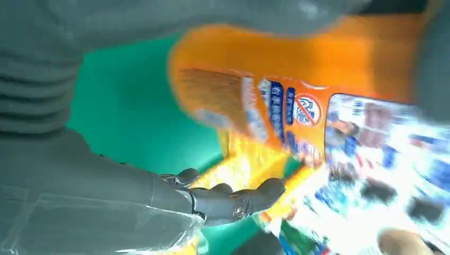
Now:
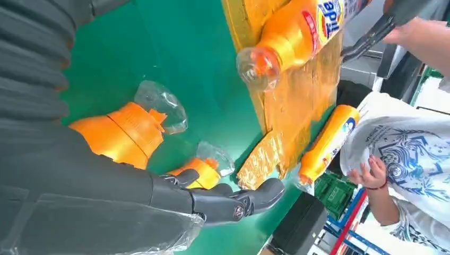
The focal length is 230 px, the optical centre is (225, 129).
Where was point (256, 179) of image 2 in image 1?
hidden
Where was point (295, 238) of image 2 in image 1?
out of view
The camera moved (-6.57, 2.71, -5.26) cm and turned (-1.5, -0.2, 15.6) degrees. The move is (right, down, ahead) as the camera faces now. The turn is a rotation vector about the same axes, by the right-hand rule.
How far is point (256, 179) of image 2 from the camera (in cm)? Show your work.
Same point in image 1: hidden, so can't triangulate
Depth ≈ 49.7 cm
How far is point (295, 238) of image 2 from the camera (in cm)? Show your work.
Same point in image 1: out of view, so can't triangulate
Depth ≈ 75.0 cm
